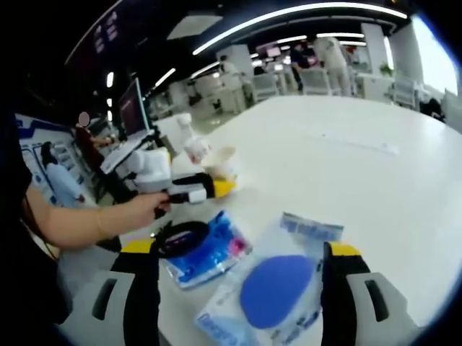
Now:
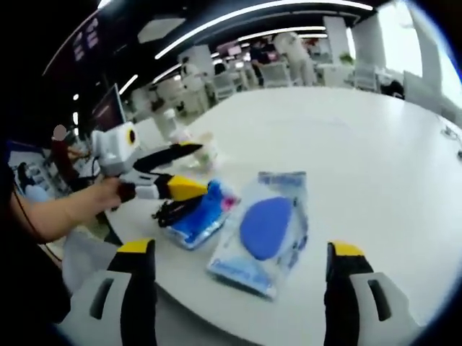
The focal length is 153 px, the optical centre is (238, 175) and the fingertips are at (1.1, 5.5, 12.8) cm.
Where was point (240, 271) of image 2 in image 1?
[227, 334]
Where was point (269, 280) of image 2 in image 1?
out of view
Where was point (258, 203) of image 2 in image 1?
[273, 259]
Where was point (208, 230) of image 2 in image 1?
[209, 272]
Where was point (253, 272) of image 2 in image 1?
[241, 339]
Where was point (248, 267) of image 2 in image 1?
[238, 333]
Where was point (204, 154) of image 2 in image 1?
[220, 175]
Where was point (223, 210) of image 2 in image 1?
[230, 252]
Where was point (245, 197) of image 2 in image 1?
[258, 247]
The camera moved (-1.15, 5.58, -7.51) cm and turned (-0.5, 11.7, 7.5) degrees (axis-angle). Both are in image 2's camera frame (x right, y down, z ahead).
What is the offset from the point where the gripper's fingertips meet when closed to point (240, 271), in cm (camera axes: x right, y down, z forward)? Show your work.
In image 1: (227, 334)
Lens distortion: too large to triangulate
Depth by eye ≈ 17.6 cm
Right of the camera ≈ 0.2 cm
Down from the camera ≈ 12.8 cm
From the fingertips = (right, down, depth) − fingertips = (0.2, 12.8, 17.6) − (1.1, 5.5, 12.8) = (-0.9, 7.3, 4.8) cm
Between the fingers? no
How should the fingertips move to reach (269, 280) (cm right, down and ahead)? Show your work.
In image 1: out of view, so can't triangulate
Depth by eye ≈ 16.1 cm
Right of the camera ≈ 4.0 cm
Down from the camera ≈ 13.6 cm
From the fingertips = (right, down, depth) − fingertips = (4.0, 13.6, 16.1) − (1.1, 5.5, 12.8) = (2.9, 8.1, 3.3) cm
Between the fingers? no
